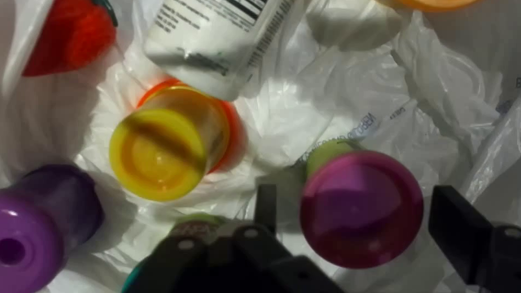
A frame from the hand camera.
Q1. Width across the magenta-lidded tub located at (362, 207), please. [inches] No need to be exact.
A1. around 2 inches

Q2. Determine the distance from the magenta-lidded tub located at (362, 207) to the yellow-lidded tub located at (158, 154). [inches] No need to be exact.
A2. around 3 inches

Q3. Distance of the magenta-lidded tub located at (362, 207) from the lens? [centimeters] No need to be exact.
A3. around 17 centimeters

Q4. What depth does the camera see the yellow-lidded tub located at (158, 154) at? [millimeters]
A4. around 155 millimeters

